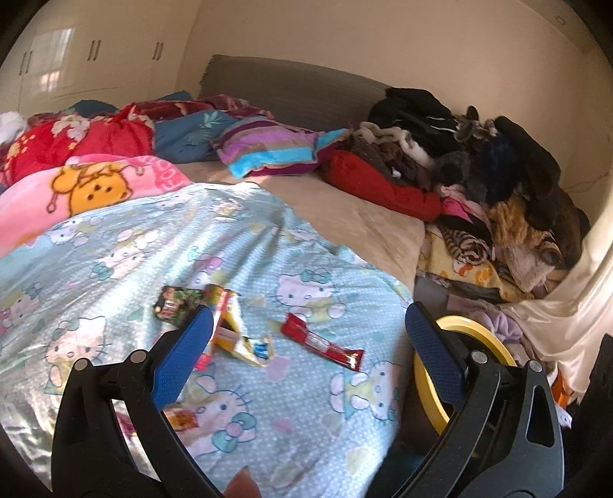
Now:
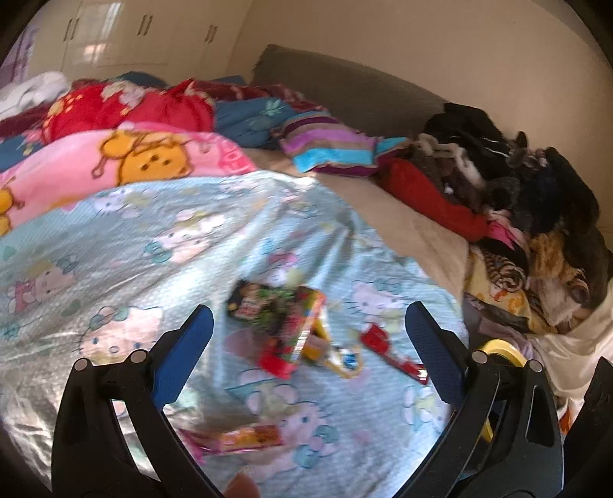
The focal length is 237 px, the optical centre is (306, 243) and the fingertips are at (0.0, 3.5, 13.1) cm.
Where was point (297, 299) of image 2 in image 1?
[202, 296]
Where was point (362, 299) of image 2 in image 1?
[287, 292]
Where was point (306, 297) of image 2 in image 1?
[209, 294]
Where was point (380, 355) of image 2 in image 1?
[301, 344]
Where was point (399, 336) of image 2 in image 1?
[327, 324]
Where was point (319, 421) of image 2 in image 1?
[237, 408]
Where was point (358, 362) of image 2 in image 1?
[268, 351]
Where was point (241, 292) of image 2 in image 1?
[164, 295]
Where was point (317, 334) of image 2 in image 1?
[228, 327]
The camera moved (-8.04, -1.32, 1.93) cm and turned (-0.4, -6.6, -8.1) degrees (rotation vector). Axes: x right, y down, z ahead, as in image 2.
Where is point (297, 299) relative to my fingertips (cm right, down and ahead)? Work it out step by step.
Match in image 1: (202, 296)
Lens distortion: too large to triangulate
Estimated depth ≈ 22.3 cm
Right of the camera = (x - centre x) × depth / focal length = (297 - 306) × 22.3 / 237 = -0.8 cm
Down from the camera = (y - centre y) × depth / focal length = (299 - 243) × 22.3 / 237 = 5.3 cm
From the fingertips = (right, down, depth) - fingertips = (-0.8, 5.3, 22.3) - (0.0, 3.5, 13.1) = (-0.8, 1.8, 9.2) cm
Would the fingertips close on that exact spot? no
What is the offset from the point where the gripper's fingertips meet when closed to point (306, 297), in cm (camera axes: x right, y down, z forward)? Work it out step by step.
Match in image 1: (209, 294)
Lens distortion: too large to triangulate
Estimated depth ≈ 22.3 cm
Right of the camera ≈ 0.1 cm
Down from the camera ≈ 5.2 cm
From the fingertips = (right, down, depth) - fingertips = (0.1, 5.2, 22.3) - (0.0, 3.5, 13.1) = (0.1, 1.7, 9.2) cm
Would the fingertips close on that exact spot? no
